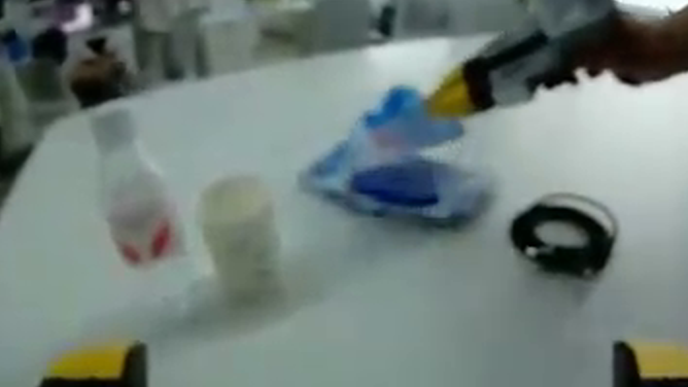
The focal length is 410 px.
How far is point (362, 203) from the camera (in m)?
0.442
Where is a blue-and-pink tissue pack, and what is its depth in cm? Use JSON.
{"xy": [381, 175], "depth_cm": 48.3}
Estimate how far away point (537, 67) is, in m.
0.297
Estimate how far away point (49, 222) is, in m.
0.425
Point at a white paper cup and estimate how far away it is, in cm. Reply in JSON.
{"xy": [234, 211], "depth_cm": 30.0}
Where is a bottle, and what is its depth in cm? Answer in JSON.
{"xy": [138, 211], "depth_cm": 25.4}
